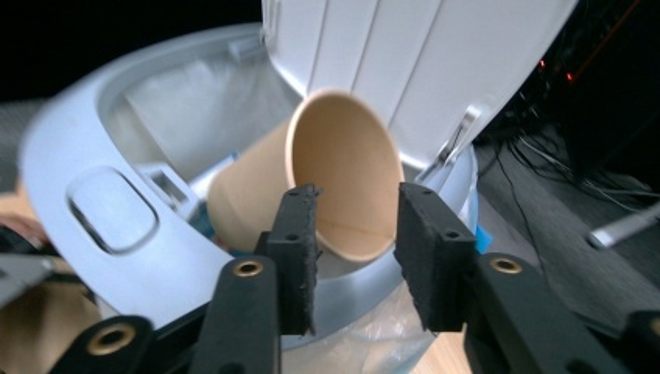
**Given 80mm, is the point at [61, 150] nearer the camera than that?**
No

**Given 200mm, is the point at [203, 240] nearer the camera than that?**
Yes

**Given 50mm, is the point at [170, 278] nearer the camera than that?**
No

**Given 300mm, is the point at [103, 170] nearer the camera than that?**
Yes

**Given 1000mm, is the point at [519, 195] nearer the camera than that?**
No

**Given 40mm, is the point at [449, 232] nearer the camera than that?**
No

